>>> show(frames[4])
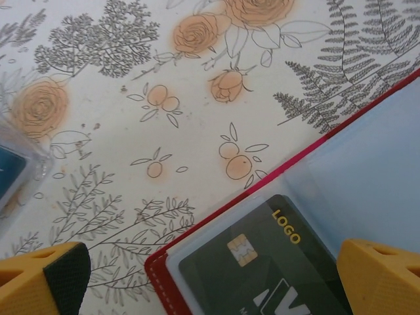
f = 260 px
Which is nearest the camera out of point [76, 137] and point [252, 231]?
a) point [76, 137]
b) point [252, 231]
b

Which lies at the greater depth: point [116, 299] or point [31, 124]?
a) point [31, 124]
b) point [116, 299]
a

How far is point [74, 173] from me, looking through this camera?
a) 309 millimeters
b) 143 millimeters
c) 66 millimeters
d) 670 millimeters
b

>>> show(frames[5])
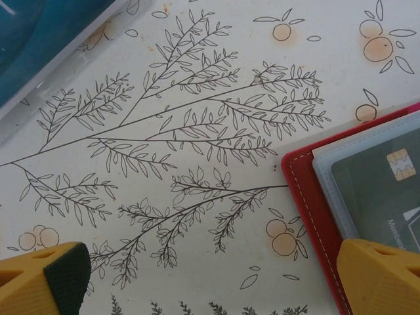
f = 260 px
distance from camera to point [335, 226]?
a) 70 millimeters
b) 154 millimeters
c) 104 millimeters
c

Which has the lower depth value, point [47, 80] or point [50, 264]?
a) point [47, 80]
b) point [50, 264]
b

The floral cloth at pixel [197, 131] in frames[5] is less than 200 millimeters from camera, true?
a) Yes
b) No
a

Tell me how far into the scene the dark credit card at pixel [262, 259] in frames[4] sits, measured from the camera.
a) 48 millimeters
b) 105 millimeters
b

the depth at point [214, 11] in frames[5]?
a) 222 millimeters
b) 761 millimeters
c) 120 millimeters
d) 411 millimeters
c

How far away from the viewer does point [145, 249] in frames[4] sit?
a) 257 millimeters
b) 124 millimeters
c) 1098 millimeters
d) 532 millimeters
b

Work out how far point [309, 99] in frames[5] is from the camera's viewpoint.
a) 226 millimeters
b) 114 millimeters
b

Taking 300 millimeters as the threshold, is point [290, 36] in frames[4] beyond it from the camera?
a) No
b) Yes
a

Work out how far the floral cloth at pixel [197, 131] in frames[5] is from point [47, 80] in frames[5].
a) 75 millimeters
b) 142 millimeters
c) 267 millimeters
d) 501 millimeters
a

